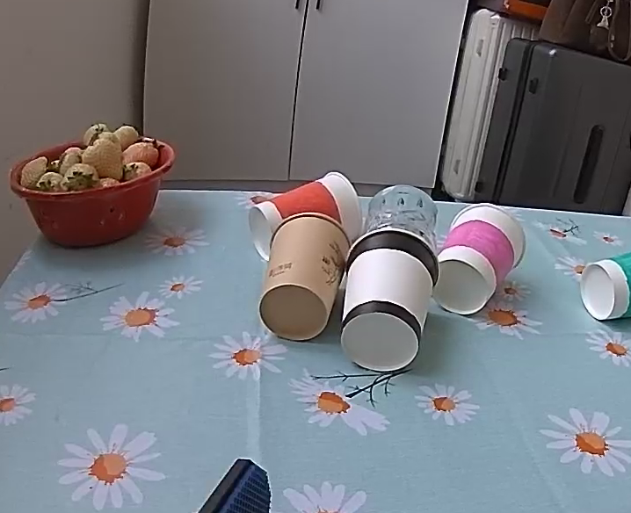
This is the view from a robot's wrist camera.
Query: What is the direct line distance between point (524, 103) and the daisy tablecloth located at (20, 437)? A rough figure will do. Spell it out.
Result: One hundred thirty-four centimetres
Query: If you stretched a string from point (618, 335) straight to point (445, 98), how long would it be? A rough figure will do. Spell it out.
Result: One hundred forty-three centimetres
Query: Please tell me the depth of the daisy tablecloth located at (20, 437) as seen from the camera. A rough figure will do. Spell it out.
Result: Thirty centimetres
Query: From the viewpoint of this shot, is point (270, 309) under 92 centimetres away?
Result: Yep
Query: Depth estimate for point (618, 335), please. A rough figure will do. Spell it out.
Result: Forty-two centimetres
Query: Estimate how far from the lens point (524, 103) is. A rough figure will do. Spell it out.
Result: One hundred thirty centimetres
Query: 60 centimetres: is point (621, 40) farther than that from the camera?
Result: Yep
